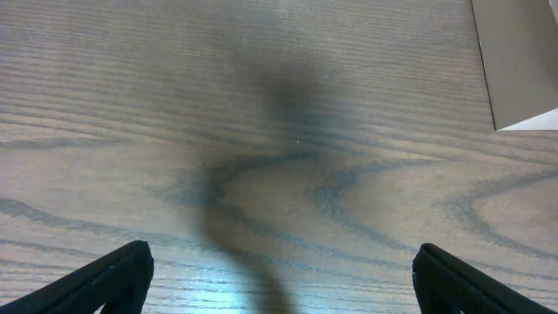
3D dist point (x=384, y=160) to point (x=445, y=276) ... 0.153 meters
point (x=62, y=133) to point (x=464, y=62) dist ... 0.339 meters
point (x=384, y=160) depth ... 0.225 meters
estimated depth of point (x=464, y=62) ... 0.247 meters
estimated depth of point (x=445, y=276) ... 0.079 meters
estimated depth of point (x=349, y=232) ... 0.213 meters
point (x=350, y=112) camera range ... 0.232 meters
